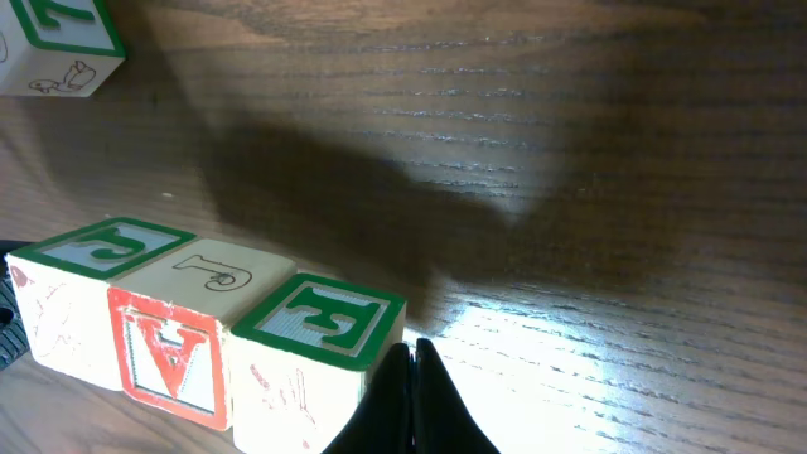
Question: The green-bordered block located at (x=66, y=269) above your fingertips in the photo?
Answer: Yes

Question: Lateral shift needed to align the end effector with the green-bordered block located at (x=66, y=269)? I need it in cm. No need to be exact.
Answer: 8 centimeters left

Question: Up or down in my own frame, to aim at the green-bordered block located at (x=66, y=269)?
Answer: Up

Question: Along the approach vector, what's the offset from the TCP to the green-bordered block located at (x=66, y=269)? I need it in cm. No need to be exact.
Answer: 1 centimeter

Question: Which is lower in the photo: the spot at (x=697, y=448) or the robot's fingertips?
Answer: The spot at (x=697, y=448)

